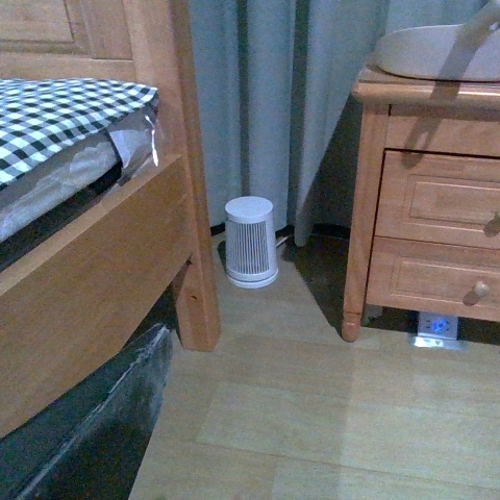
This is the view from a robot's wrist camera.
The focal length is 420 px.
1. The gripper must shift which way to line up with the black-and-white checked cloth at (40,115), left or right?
Left.
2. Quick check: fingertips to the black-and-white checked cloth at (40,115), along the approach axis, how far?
About 30.6 cm.
